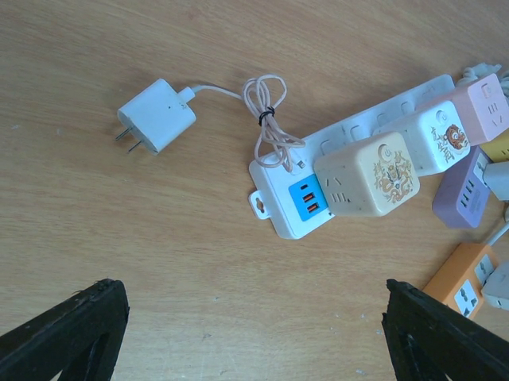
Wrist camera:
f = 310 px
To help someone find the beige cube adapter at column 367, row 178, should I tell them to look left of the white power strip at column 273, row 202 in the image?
no

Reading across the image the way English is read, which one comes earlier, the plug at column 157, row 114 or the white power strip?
the plug

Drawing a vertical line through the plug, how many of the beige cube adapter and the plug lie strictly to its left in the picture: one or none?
none

